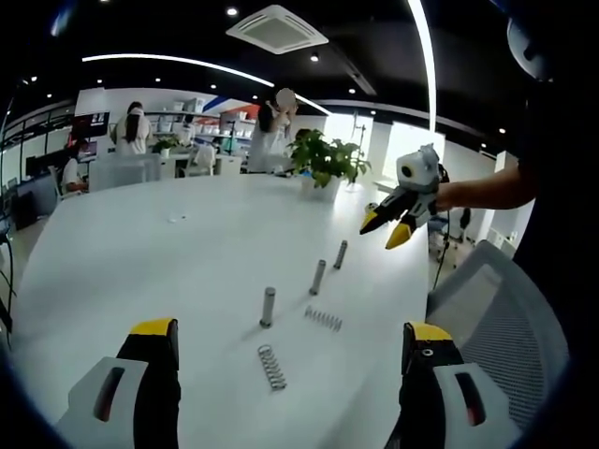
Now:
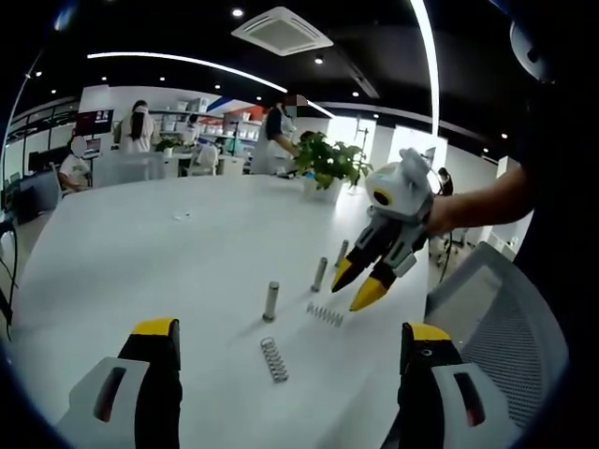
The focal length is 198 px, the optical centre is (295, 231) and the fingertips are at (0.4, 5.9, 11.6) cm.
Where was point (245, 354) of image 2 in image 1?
[243, 360]
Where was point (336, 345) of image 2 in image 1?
[335, 349]
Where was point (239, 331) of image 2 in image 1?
[236, 336]
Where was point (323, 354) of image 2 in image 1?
[321, 359]
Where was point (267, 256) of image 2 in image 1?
[264, 259]
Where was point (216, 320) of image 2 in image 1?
[213, 325]
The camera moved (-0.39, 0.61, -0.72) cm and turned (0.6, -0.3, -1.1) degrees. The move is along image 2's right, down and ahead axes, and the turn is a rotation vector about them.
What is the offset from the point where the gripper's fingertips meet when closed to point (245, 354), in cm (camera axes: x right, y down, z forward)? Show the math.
Match in image 1: (243, 360)
Lens distortion: too large to triangulate
Depth ≈ 17.6 cm
Right of the camera ≈ -5.3 cm
Down from the camera ≈ 13.1 cm
Offset = (right, down, depth) − fingertips = (-5.3, 13.1, 17.6) − (0.4, 5.9, 11.6) = (-5.7, 7.2, 6.0) cm
Would the fingertips close on that exact spot? no
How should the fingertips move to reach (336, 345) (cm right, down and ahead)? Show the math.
Match in image 1: (335, 349)
Lens distortion: too large to triangulate
Depth ≈ 20.6 cm
Right of the camera ≈ 4.9 cm
Down from the camera ≈ 13.8 cm
Offset = (right, down, depth) − fingertips = (4.9, 13.8, 20.6) − (0.4, 5.9, 11.6) = (4.5, 7.9, 9.0) cm
Would the fingertips close on that exact spot? no
